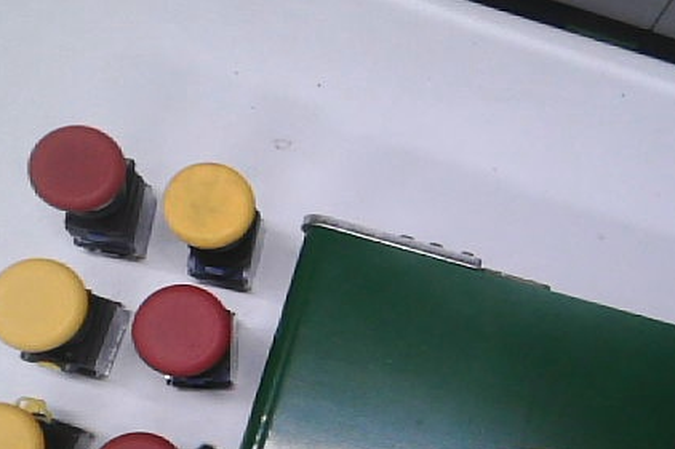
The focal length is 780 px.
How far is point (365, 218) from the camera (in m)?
0.41
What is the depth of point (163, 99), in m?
0.42
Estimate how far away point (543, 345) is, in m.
0.34
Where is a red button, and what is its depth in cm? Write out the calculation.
Pixel: (75, 165)
Edge pixels: (77, 125), (77, 211)
Apparent size = 211 - 125 = 86 px
Actual size: about 3.7 cm
Depth = focal length * actual size / apparent size = 780 * 3.7 / 86 = 33.6 cm
